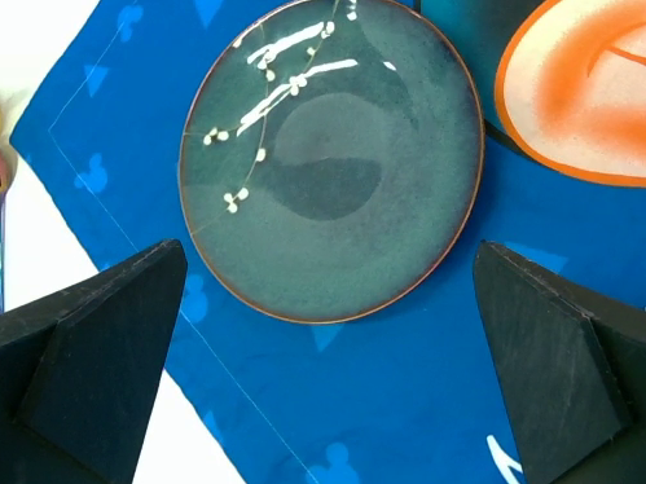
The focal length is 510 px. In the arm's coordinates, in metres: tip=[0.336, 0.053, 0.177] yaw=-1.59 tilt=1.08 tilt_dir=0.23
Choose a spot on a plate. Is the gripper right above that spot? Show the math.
Plate: at (330, 130)
Going straight down, the gripper lands at: (444, 259)
Offset right in the picture ≈ -0.076 m
Offset up in the picture ≈ 0.087 m
Picture right, in the arm's axes = (cos(yaw), sin(yaw)) = (cos(-1.59), sin(-1.59)) = (-0.019, -1.000)
Picture up, in the arm's axes = (-sin(yaw), cos(yaw)) = (1.000, -0.019)
Move = offset right · picture right + offset up · picture up = -0.076 · (-0.019, -1.000) + 0.087 · (1.000, -0.019) = (0.088, 0.074) m
Goal = tip + move = (0.336, 0.053) + (0.088, 0.074) = (0.424, 0.127) m
Distance to move = √(0.088² + 0.074²) = 0.115 m
Lined up (within 0.02 m)? 0.115 ≥ 0.02, so no
